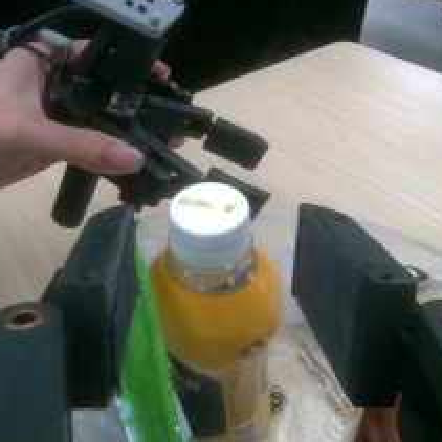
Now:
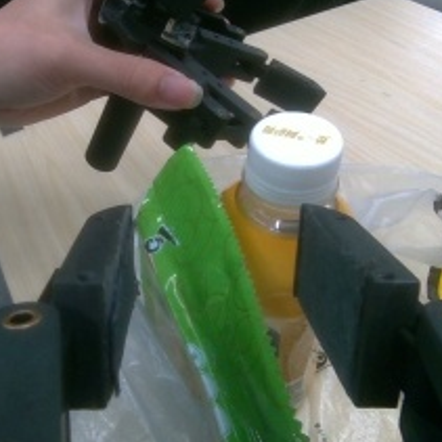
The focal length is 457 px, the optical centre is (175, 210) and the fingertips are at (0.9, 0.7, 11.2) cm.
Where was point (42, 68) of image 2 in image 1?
out of view
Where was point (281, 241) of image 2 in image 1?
[210, 299]
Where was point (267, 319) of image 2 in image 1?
[197, 369]
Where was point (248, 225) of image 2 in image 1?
[176, 286]
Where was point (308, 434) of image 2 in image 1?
out of view
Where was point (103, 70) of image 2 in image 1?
[53, 143]
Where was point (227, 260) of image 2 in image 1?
[146, 320]
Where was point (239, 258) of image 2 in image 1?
[155, 319]
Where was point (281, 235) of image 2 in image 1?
[210, 293]
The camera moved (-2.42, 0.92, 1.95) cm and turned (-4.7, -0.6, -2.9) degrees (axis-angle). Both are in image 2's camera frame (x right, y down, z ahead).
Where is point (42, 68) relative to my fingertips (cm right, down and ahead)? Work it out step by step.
In image 1: out of view, so can't triangulate
Depth by eye ≈ 21.4 cm
Right of the camera = (x − centre x) × depth / focal length = (42 − 175) × 21.4 / 457 = -6.2 cm
Down from the camera = (y − centre y) × depth / focal length = (68 − 210) × 21.4 / 457 = -6.6 cm
From the fingertips = (right, down, depth) − fingertips = (-6.2, -6.6, 21.4) − (0.9, 0.7, 11.2) = (-7.1, -7.3, 10.2) cm
Between the fingers? no
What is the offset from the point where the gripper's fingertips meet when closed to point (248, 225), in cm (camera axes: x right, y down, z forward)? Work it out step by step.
In image 1: (176, 286)
Lens distortion: small
Without the rotation = (176, 286) rotated by (4.7, 0.6, 2.9) degrees = (178, 248)
Disparity in x = 178 − 248 = -70 px
Pixels from centre = 178 − 175 = 3 px
Depth = (focal length × move right − pixels from centre × move ahead) / disparity = (457 × (-2.42) − 3 × 1.95) / (-70) = (-1105.94 − 5.85) / (-70) = -1111.79 / (-70) = 15.9 cm
Right of the camera = (x − centre x) × depth / focal length = (248 − 175) × 15.9 / 457 = 2.5 cm
Down from the camera = (y − centre y) × depth / focal length = (225 − 210) × 15.9 / 457 = 0.5 cm
From the fingertips = (right, down, depth) − fingertips = (2.5, 0.5, 15.9) − (0.9, 0.7, 11.2) = (1.6, -0.2, 4.7) cm
Between the fingers? no
